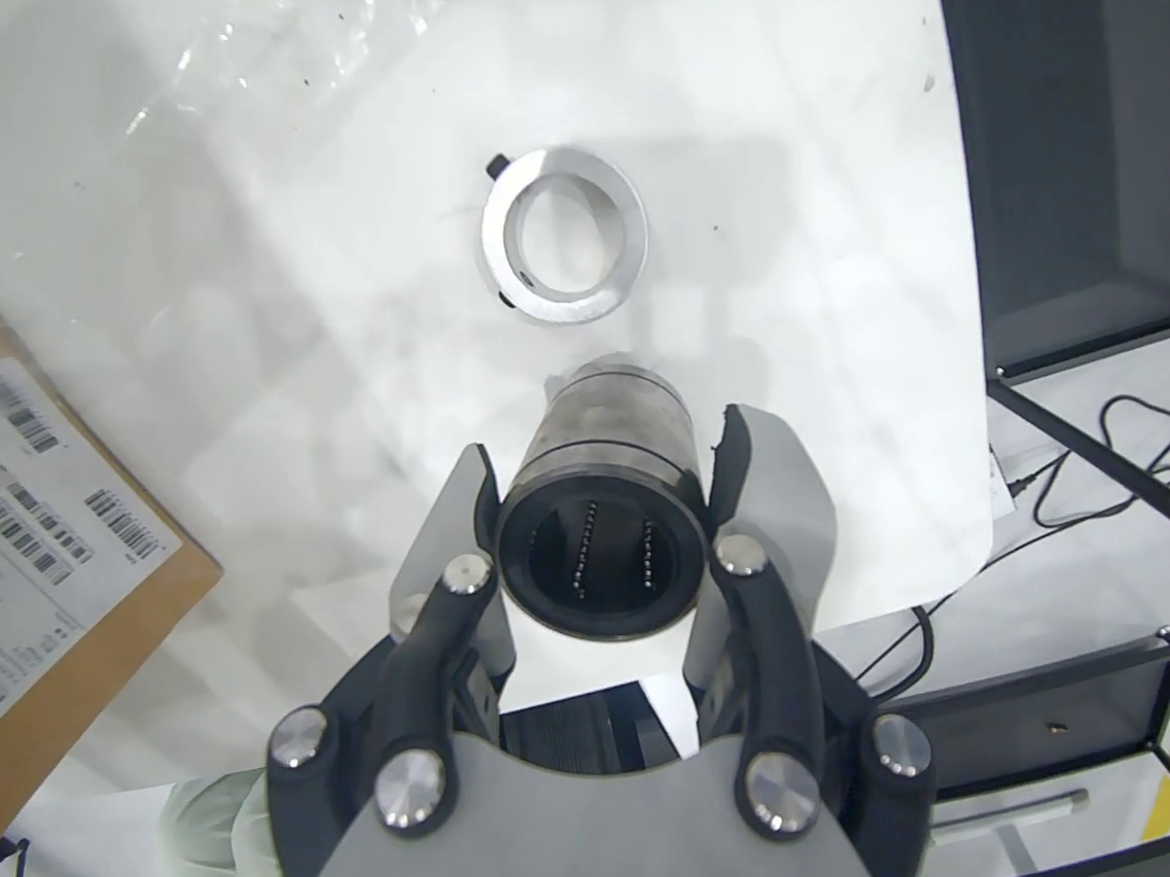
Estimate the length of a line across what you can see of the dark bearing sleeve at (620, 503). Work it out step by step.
True size ~ 4.1 cm
Edge pixels: (503, 503), (704, 503)
Size in the image = 704 - 503 = 201 px
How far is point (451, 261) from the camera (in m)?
0.16
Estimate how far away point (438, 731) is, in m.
0.07
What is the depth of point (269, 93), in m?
0.14
